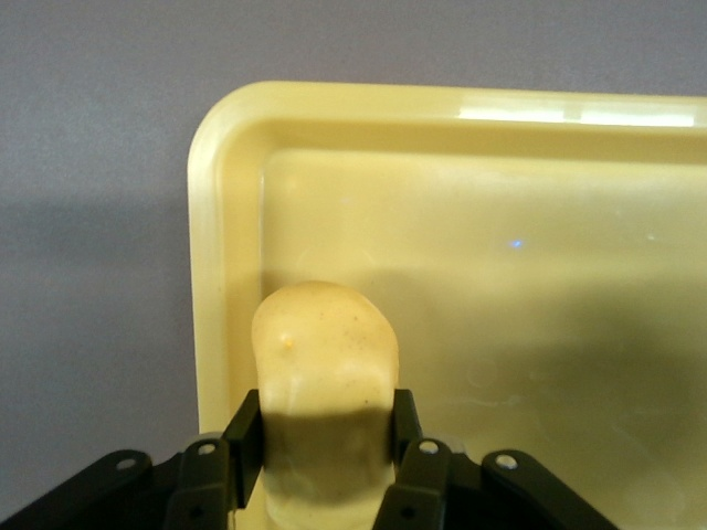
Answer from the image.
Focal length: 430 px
Which object, the potato at (326, 375) or point (186, 171), has more distance to the camera?
Point (186, 171) is the farther one.
Is the camera closer to point (464, 359) than to point (391, 441)? (yes/no)
No
Point (78, 268) or point (261, 92): which one is farther away from the camera?
Point (78, 268).
How far off is point (550, 353) from whoever took this picture?
About 22.6 centimeters from the camera.
Point (665, 394) is how far from the camera?
Looks like 22.9 centimeters.
If you measured straight from point (261, 92) to the potato at (326, 375) with a ruler, what would you get?
roughly 12.1 centimeters
How long would a straight line from point (391, 441) to point (665, 394) be?
That's roughly 17.8 centimeters.
